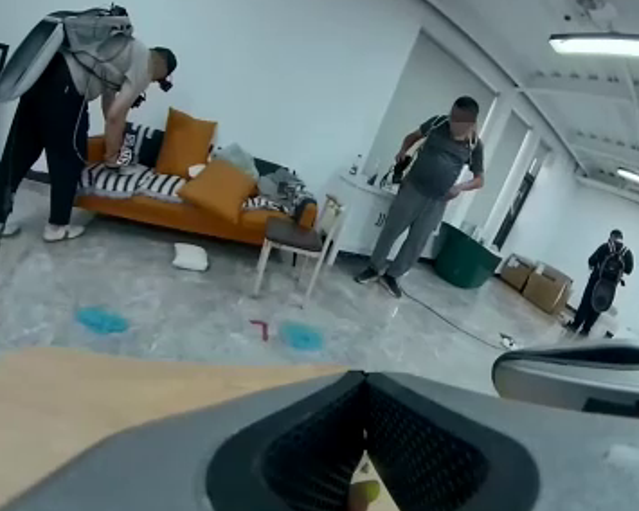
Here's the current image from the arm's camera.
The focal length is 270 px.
Prompt: Give the 3D distance separating the point at (512, 313) and the point at (521, 72). I need it in centimetres. Answer in JSON.
Response: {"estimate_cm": 305}

Prompt: Relative to the camera, is the point at (558, 74) nearer than the point at (521, 281)? Answer in JSON.
Response: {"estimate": true}

Prompt: Any idea how far the point at (558, 74) is from the point at (134, 324)? I need it in centimetres. Answer in JSON.
Response: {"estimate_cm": 439}

Prompt: am i right that the point at (287, 193) is further from camera than the point at (512, 313)
Answer in JSON.
Response: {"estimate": false}

Prompt: Looking at this photo, what's the depth of the point at (521, 72)? I need it in centimetres. Answer in JSON.
Response: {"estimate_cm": 236}

Prompt: Depth reading at the point at (134, 324)? I need it in centimetres. Answer in JSON.
Response: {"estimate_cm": 112}

Prompt: In this image, is the point at (224, 53) over 78 centimetres away from the camera? Answer in JSON.
Response: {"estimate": true}

